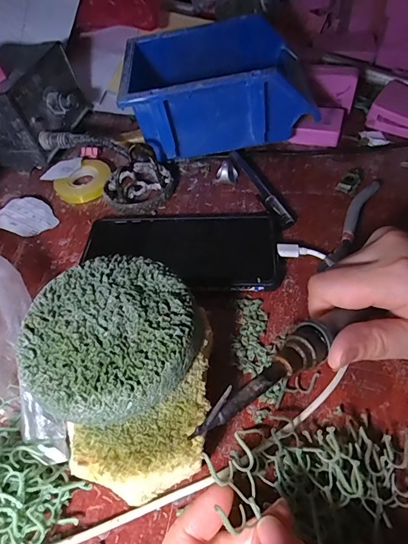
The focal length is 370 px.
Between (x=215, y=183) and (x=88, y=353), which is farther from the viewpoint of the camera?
(x=215, y=183)

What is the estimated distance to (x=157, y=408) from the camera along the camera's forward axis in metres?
0.201

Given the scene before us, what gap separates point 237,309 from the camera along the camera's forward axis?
27.9 centimetres

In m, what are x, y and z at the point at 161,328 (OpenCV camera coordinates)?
(-0.023, 0.031, 0.204)

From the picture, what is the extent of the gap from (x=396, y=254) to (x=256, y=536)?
0.497 feet

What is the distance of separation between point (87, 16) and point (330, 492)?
0.528 m

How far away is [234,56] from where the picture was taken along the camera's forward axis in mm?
400

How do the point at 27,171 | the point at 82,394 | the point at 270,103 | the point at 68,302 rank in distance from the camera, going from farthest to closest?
the point at 27,171
the point at 270,103
the point at 68,302
the point at 82,394

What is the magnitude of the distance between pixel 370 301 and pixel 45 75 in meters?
0.381

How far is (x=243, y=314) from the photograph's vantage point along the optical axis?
276 mm

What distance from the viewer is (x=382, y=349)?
188mm

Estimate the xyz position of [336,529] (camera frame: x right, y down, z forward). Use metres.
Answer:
(0.067, 0.130, 0.186)

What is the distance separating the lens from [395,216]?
0.326 meters

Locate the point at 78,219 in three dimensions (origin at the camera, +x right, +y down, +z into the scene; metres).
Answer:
(-0.121, -0.051, 0.356)

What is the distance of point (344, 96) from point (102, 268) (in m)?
0.327

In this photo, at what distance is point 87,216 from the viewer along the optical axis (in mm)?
357

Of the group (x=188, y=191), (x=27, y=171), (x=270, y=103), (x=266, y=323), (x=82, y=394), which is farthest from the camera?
(x=27, y=171)

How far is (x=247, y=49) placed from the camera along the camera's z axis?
1.292ft

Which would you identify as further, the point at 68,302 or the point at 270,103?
the point at 270,103

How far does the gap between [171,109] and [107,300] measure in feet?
0.670

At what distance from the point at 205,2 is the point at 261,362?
0.469 m

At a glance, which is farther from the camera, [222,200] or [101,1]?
[101,1]

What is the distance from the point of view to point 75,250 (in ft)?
1.096
